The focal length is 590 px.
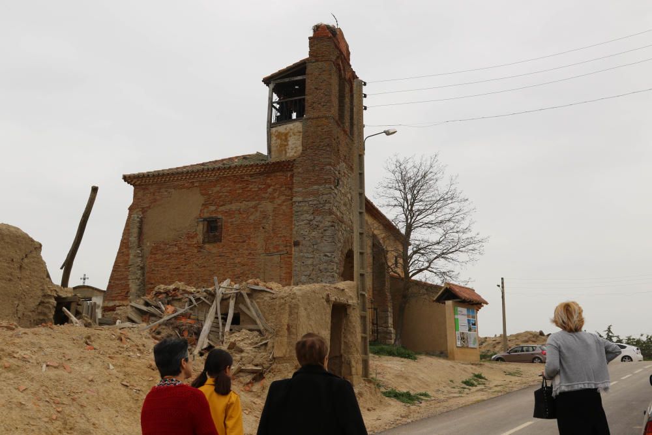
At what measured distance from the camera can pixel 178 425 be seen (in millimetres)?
3498

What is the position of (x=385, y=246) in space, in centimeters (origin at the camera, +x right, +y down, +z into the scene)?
(338, 165, 3372)

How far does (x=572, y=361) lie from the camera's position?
16.1 feet

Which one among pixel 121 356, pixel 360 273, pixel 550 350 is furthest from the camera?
pixel 360 273

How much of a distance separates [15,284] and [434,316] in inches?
924

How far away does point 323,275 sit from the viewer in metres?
22.5

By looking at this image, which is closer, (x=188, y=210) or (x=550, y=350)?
(x=550, y=350)

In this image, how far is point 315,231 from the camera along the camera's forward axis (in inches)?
902

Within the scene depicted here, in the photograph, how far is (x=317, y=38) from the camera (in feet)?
83.0

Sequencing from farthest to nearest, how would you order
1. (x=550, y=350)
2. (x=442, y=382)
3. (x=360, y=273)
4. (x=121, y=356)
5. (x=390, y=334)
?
(x=390, y=334)
(x=442, y=382)
(x=360, y=273)
(x=121, y=356)
(x=550, y=350)

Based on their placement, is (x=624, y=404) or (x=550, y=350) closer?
(x=550, y=350)

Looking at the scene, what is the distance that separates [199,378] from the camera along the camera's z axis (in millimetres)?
4605

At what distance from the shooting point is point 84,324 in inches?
525

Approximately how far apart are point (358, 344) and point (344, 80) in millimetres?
14243

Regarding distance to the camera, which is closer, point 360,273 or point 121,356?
point 121,356

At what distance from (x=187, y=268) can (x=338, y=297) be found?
10.5 metres

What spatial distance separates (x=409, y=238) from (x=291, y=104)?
378 inches

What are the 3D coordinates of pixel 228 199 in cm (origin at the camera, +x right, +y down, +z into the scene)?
(-407, -76, 2453)

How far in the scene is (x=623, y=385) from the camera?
17.6m

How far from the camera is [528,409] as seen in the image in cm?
1390

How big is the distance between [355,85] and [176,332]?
951cm

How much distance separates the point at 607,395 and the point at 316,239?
11578mm

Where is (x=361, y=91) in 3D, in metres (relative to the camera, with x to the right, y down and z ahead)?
(1.13, -3.99, 18.66)
